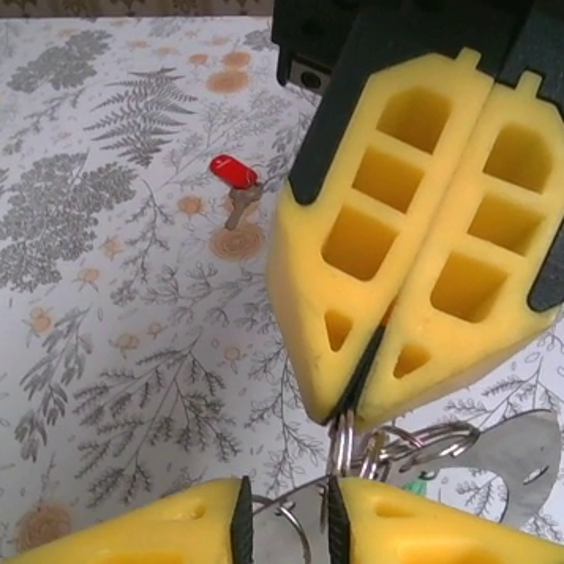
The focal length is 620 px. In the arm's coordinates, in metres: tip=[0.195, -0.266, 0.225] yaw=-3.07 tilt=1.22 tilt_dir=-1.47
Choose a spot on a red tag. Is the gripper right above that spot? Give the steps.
Red tag: pixel (226, 165)
Going straight down, the gripper lands: below the picture
Error right in the picture ≈ -0.062 m
Error up in the picture ≈ 0.363 m
Picture right, in the arm's axes = (cos(yaw), sin(yaw)) = (cos(-3.07), sin(-3.07)) = (-0.997, -0.072)
Picture up, in the arm's axes = (-sin(yaw), cos(yaw)) = (0.072, -0.997)
Move = error right × picture right + error up × picture up = -0.062 × (-0.997, -0.072) + 0.363 × (0.072, -0.997) = (0.088, -0.357) m
Goal = tip + move = (0.195, -0.266) + (0.088, -0.357) = (0.283, -0.623) m
Length of the move = √(0.088² + (-0.357)²) = 0.368 m
Lined up (within 0.02 m)? 0.368 ≥ 0.02, so no
